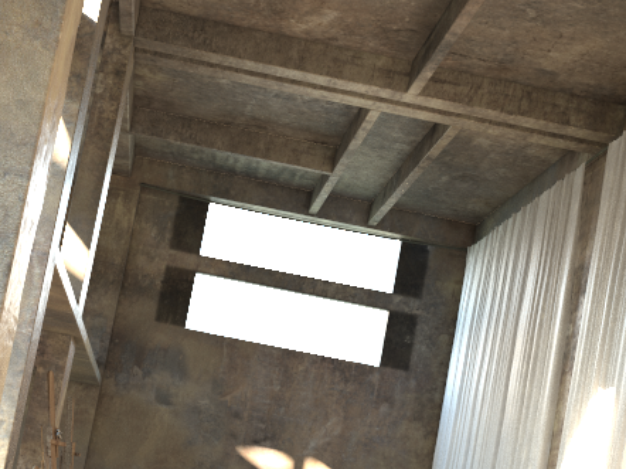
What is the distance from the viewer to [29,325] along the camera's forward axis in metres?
12.1

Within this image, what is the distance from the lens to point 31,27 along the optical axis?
560 cm

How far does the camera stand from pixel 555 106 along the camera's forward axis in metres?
21.2

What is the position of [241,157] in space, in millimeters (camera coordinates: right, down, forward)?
(-1614, -1688, 28122)

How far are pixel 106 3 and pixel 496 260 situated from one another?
49.5ft

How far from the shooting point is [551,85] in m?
21.1

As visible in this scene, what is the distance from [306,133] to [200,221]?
5.04 meters

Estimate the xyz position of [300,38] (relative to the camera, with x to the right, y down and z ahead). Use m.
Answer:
(-0.22, -3.16, 20.84)

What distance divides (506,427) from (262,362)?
24.8 ft

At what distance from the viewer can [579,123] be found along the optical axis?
69.5 feet

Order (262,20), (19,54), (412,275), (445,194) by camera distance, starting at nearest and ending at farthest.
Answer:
(19,54) < (262,20) < (445,194) < (412,275)

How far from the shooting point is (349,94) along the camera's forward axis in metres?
21.5

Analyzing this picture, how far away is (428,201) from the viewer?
29.0 m

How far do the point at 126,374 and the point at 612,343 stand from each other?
1321 cm

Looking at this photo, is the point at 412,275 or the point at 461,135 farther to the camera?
the point at 412,275

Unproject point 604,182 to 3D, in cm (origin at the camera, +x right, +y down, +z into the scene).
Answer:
(472, -81, 2104)

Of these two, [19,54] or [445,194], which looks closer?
[19,54]

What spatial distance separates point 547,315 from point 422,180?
237 inches

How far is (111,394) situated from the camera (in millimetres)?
28521

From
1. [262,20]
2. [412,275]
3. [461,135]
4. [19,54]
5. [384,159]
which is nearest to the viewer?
[19,54]

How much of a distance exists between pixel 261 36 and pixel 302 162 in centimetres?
561

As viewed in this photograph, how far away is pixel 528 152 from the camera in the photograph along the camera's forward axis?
24.5 m
